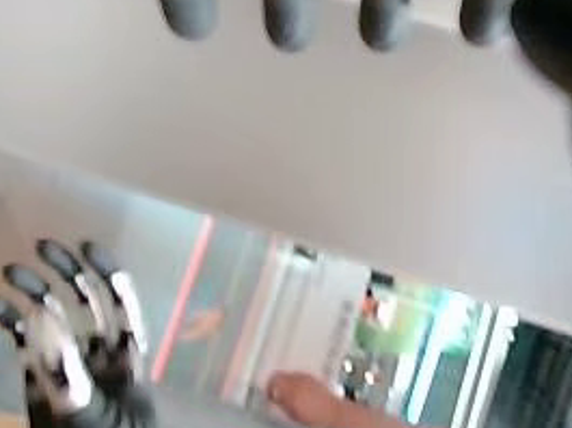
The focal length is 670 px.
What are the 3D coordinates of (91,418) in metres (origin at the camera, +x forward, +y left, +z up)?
(0.358, 0.098, -0.104)

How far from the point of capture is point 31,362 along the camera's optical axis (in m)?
0.34

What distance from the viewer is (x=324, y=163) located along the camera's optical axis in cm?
106.9

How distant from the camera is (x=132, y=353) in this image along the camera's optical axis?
43.1 cm

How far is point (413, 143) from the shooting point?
3.381ft

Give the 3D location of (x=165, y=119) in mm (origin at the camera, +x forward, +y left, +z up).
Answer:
(1139, 193, 152)

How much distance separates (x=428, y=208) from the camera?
102.7 centimetres

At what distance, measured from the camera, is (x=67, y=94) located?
1.18m

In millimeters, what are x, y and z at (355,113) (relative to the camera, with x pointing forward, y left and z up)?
(1054, -108, 156)

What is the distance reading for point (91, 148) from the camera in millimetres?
1177

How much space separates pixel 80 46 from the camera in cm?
117.4

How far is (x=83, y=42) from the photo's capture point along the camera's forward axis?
3.846ft
